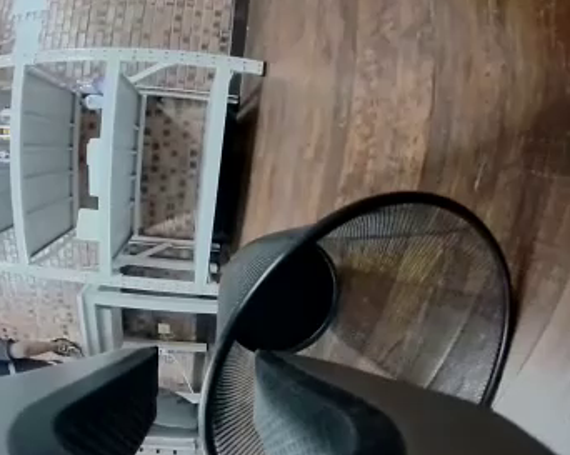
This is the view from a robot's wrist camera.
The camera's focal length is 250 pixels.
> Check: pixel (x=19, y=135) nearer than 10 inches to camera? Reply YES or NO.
NO.
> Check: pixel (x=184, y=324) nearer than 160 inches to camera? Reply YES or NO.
YES.
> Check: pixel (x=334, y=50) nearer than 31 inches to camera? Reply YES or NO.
YES.
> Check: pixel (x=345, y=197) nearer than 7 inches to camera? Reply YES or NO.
NO.
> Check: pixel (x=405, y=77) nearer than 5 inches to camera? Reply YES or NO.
NO.
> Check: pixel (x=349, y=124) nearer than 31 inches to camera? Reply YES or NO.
YES.
